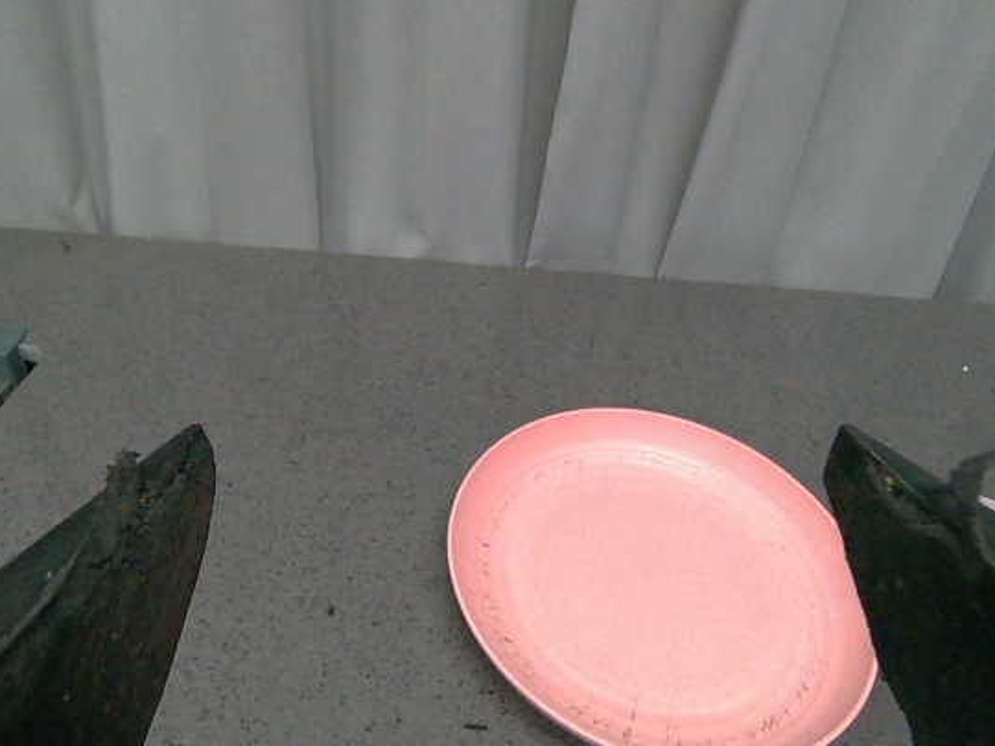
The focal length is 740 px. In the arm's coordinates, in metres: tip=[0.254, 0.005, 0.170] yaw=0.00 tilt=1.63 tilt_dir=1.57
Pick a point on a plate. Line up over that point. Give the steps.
Plate: pixel (651, 573)
Going straight down, the gripper lands: below the picture
Offset right in the picture ~ 0.115 m
Offset up in the picture ~ 0.222 m
Picture right, in the arm's axes = (cos(yaw), sin(yaw)) = (cos(0.00), sin(0.00)) = (1.000, 0.000)
Picture up, in the arm's axes = (-sin(yaw), cos(yaw)) = (0.000, 1.000)
Move = offset right * picture right + offset up * picture up = 0.115 * (1.000, 0.000) + 0.222 * (0.000, 1.000) = (0.115, 0.222) m
Goal = tip + move = (0.254, 0.005) + (0.115, 0.222) = (0.369, 0.227) m
Length of the move = sqrt(0.115**2 + 0.222**2) = 0.250 m
Lined up before moving (within 0.02 m)? 0.250 >= 0.02, so no
